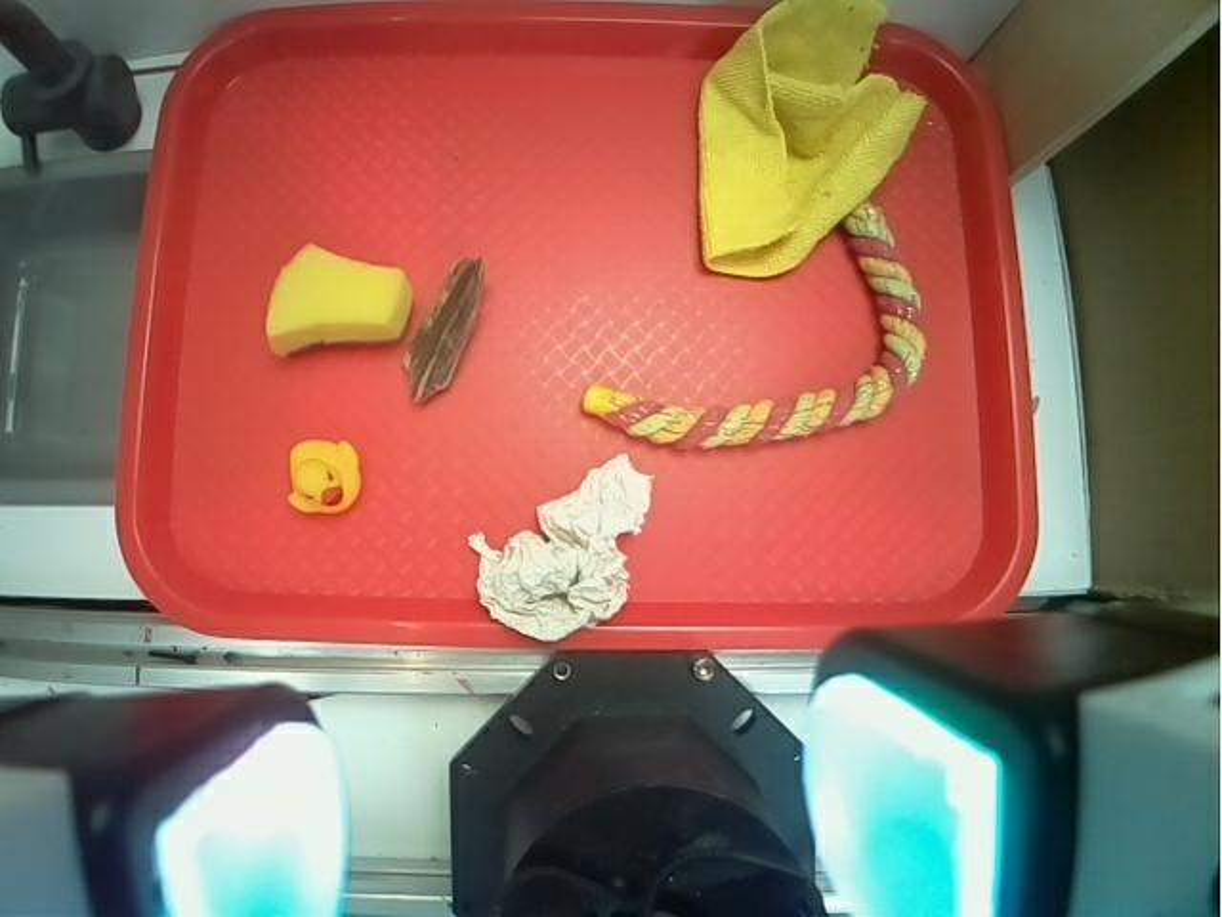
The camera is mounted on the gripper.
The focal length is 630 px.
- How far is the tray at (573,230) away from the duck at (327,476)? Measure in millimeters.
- That's roughly 160 mm.
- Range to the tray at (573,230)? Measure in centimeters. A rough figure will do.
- Somewhere near 30 cm.
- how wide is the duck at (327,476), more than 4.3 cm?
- nope
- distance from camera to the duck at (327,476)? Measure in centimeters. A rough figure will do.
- Roughly 27 cm.
